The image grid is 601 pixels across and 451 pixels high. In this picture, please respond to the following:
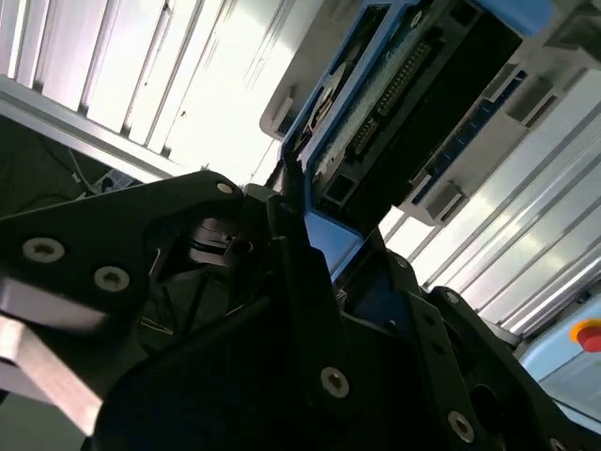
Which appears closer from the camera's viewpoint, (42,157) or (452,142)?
(452,142)

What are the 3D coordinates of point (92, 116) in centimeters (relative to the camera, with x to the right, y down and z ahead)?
(-18.8, -9.8, 33.6)

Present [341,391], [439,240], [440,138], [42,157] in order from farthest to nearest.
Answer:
[42,157] → [439,240] → [440,138] → [341,391]

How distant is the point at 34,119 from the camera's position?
1.098 feet

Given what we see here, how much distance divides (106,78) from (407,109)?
309 mm

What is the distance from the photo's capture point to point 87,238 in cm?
7.0

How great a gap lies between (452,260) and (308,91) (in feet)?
0.800

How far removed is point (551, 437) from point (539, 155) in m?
0.342

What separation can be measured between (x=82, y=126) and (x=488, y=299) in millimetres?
474

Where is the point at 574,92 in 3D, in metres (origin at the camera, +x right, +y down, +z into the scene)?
(0.241, -0.115, 0.322)

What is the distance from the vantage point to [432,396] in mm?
71

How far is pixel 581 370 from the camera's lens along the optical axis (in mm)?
455

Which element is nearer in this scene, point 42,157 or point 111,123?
point 111,123

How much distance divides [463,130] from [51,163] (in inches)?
52.82

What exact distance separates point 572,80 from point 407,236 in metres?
0.199

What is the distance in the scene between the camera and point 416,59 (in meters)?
0.096

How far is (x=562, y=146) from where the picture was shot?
1.136 feet

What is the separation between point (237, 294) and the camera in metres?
0.099

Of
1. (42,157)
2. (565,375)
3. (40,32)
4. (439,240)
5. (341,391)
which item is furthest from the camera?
(42,157)

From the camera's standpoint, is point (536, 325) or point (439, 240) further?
point (536, 325)

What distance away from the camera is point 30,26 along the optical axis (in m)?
0.300

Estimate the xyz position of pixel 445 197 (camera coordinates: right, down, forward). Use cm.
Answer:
(14.0, -2.5, 35.4)

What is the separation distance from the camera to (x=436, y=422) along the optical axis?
0.067 meters
